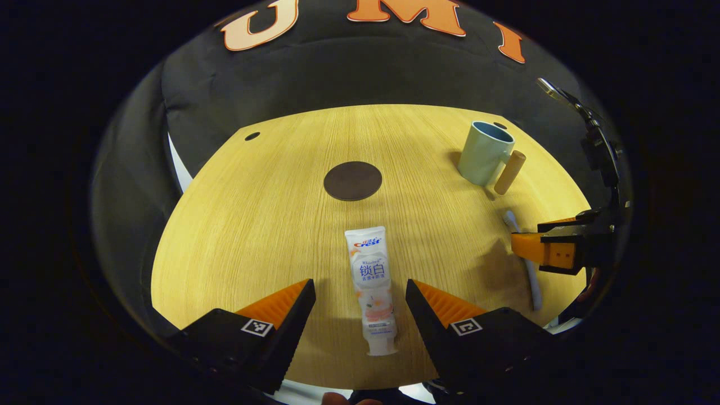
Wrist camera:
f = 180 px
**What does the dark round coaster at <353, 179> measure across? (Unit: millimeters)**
Roughly 93 millimeters

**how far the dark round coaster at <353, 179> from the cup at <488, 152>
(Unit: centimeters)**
Roughly 21.4 centimeters

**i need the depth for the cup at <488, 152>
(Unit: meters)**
Roughly 0.195 meters

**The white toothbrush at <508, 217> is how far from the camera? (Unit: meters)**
Roughly 0.195 meters

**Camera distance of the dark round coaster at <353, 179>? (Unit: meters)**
Roughly 0.286 meters

